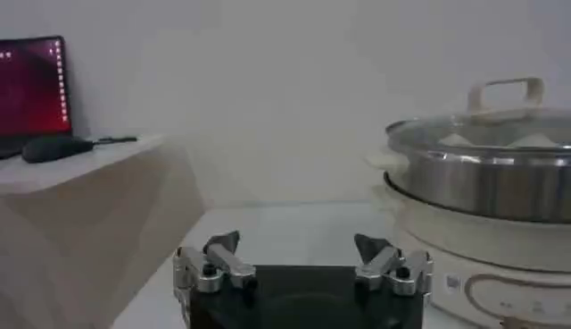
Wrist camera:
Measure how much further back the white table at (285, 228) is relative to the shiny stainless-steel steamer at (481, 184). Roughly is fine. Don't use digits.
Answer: Three hundred thirty millimetres.
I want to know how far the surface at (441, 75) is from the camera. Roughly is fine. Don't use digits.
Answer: Six hundred thirty-six millimetres.
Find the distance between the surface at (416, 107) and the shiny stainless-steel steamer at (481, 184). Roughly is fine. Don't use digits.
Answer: Four hundred two millimetres.
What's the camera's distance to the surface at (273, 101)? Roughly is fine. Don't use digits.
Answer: Six hundred ninety-three millimetres.
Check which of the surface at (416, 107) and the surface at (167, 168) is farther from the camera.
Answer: The surface at (167, 168).
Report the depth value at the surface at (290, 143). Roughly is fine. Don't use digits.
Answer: Seven hundred twelve millimetres.
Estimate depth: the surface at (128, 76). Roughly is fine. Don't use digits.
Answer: Seven hundred eighteen millimetres.
